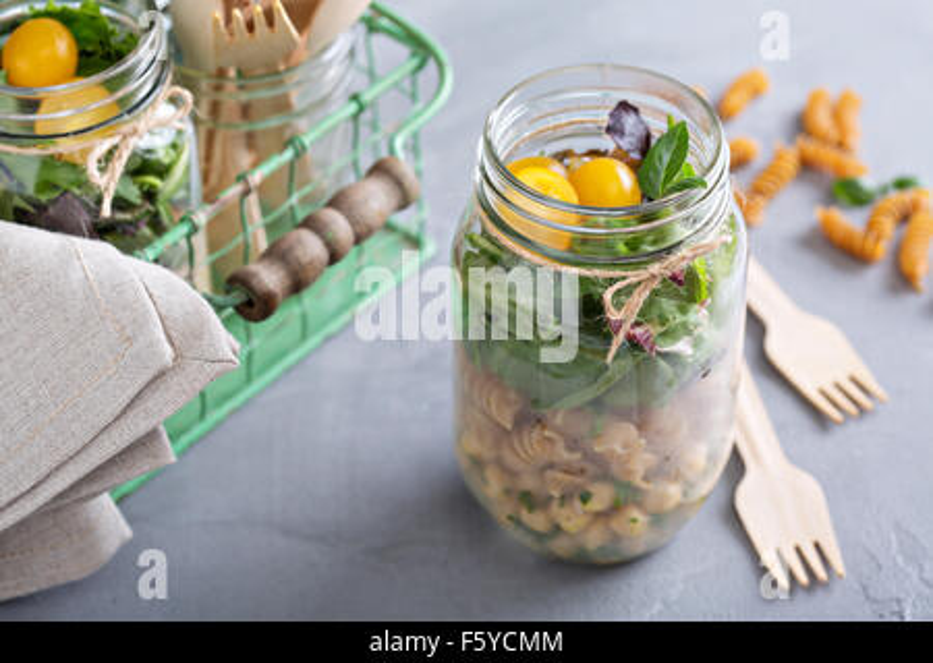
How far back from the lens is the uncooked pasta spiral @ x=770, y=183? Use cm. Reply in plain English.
It's 63.6cm away.
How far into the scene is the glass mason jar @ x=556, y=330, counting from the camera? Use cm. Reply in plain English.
It's 46.3cm away.
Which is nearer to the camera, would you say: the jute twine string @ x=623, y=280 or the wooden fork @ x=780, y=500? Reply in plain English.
The jute twine string, by the look of it.
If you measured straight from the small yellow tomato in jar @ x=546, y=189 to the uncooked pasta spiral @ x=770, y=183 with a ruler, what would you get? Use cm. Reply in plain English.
~20.0cm
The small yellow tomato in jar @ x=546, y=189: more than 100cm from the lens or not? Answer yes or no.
No
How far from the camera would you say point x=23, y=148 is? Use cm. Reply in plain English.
I'd say 48.6cm.
